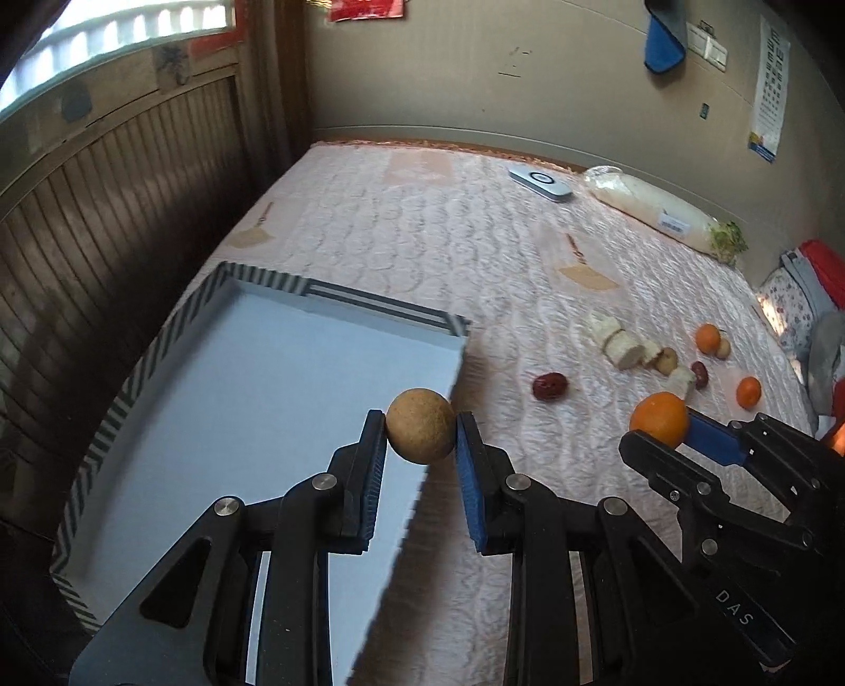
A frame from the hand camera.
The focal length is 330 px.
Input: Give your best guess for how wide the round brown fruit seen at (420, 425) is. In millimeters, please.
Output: Just about 25 millimeters.
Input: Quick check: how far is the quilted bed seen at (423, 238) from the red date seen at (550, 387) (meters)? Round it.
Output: About 0.21 meters.
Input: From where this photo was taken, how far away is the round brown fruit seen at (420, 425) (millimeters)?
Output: Roughly 109 millimeters.
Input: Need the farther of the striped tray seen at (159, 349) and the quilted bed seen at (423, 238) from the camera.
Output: The quilted bed is further away.
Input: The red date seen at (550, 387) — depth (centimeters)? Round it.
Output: Close to 21 centimeters.
